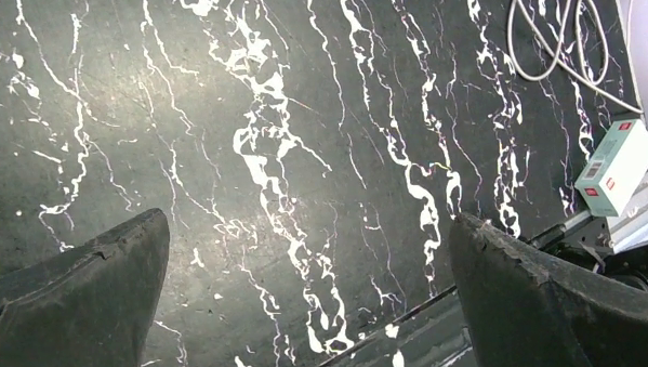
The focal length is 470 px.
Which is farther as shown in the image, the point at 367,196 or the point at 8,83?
the point at 367,196

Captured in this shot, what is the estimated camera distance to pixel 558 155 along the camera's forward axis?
0.550m

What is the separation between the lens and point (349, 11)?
16.39 inches

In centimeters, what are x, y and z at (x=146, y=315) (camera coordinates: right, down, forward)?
(-4.9, 3.7, 13.0)

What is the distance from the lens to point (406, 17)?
0.445m

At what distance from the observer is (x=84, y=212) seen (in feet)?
1.064

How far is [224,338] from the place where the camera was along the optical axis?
1.226ft

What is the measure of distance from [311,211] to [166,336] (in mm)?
150

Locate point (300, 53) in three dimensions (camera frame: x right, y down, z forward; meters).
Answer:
(-0.020, -0.111, 0.396)

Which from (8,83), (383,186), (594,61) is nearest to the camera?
(8,83)

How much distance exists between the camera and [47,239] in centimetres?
31.5

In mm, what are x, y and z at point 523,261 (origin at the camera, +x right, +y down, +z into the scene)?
(42, 16, 100)

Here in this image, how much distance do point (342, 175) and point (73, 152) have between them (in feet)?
0.706

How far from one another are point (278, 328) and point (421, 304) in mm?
149

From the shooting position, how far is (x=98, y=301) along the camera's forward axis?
0.102m

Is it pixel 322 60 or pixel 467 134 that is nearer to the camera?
pixel 322 60

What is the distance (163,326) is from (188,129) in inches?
5.89

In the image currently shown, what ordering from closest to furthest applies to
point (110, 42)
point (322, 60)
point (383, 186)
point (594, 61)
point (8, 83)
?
point (8, 83) < point (110, 42) < point (322, 60) < point (383, 186) < point (594, 61)

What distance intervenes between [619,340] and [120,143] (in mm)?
330

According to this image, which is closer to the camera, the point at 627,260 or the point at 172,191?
the point at 172,191

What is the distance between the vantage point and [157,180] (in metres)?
0.346

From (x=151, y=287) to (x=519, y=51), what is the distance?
49.8cm

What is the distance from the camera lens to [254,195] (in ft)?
1.251
